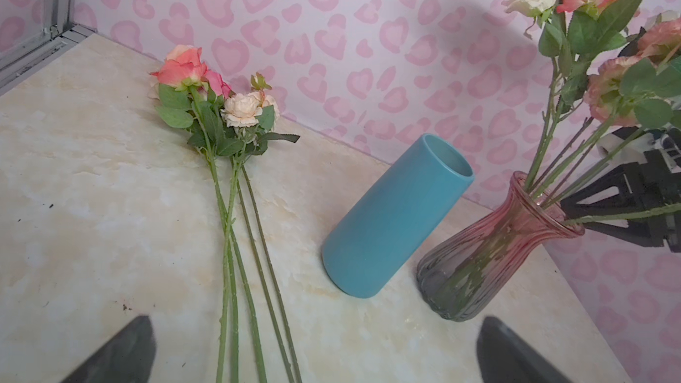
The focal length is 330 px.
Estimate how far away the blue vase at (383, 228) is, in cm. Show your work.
Physical size ≈ 22.0 cm
Opposite edges: (335, 283), (455, 149)
Apparent size = √((455 − 335)² + (283 − 149)²) = 180 px
Depth = focal length × physical size ÷ apparent size = 330 × 22.0 ÷ 180 = 40.3 cm
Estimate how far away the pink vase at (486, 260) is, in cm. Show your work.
Physical size ≈ 20.9 cm
Opposite edges: (434, 310), (543, 208)
Apparent size = √((543 − 434)² + (310 − 208)²) = 149 px
Depth = focal length × physical size ÷ apparent size = 330 × 20.9 ÷ 149 = 46.3 cm
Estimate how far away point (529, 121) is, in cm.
75.4
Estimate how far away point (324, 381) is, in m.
0.350
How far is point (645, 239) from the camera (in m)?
0.377
